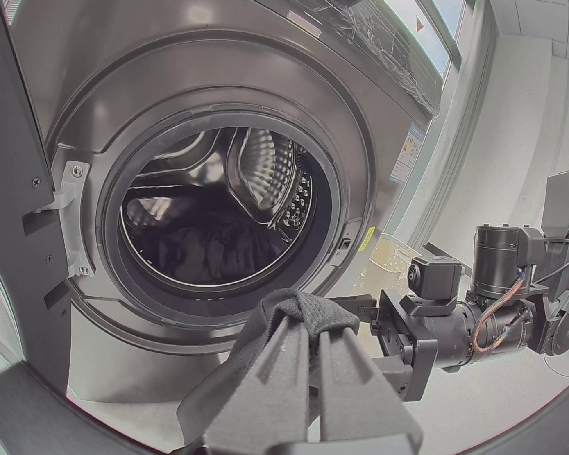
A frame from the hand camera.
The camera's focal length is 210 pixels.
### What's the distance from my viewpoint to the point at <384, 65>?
around 8.2 in

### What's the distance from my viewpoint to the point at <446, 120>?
around 54.1 in

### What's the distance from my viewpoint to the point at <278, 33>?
around 6.0 in

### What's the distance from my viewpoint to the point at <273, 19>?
around 5.6 in

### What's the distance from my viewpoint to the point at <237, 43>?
around 5.8 in

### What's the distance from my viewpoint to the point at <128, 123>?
around 6.0 in

